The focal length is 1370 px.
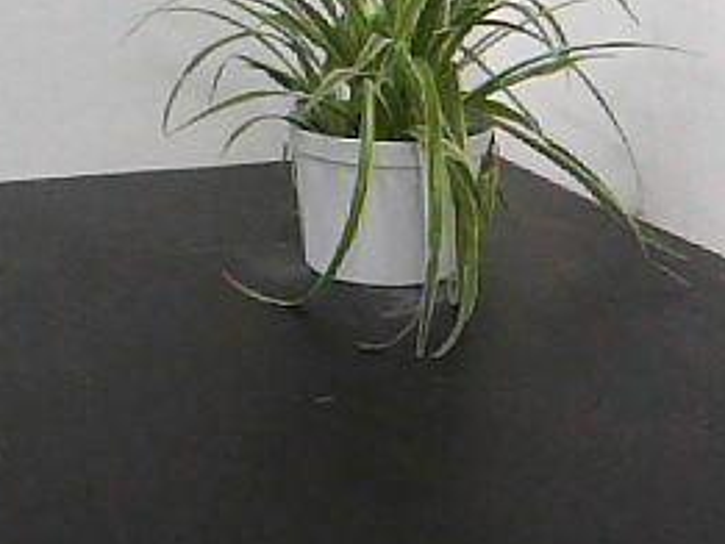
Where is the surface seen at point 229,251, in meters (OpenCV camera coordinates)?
(-0.121, -0.018, 1.257)

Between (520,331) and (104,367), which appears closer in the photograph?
(104,367)

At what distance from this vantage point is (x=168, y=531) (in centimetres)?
76.9

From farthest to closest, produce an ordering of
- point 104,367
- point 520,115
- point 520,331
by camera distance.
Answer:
point 520,115
point 520,331
point 104,367

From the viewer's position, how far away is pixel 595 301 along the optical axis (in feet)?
3.806

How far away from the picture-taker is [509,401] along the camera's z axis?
951 millimetres

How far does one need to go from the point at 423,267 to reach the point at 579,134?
408 millimetres

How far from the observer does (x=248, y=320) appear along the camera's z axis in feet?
3.571

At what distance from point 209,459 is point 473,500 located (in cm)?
16.9

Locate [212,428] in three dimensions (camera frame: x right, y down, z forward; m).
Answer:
(-0.098, 0.103, 0.899)

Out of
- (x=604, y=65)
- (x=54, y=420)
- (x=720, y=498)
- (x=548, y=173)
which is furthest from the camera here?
(x=548, y=173)

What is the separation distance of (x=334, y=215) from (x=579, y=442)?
1.193ft

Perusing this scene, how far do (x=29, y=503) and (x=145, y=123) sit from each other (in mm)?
751

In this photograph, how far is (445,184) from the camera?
1.094 meters

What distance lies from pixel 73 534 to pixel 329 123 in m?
0.524

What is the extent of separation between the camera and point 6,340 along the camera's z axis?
1037mm

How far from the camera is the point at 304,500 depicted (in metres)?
0.808

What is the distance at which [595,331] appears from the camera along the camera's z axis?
109.4 centimetres

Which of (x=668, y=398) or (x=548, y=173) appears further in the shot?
(x=548, y=173)

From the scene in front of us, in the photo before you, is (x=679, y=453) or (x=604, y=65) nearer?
(x=679, y=453)

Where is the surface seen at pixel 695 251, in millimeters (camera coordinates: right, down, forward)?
(320, -20, 1311)

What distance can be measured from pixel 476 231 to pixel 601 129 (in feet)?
1.355

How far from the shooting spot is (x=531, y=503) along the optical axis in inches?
31.94
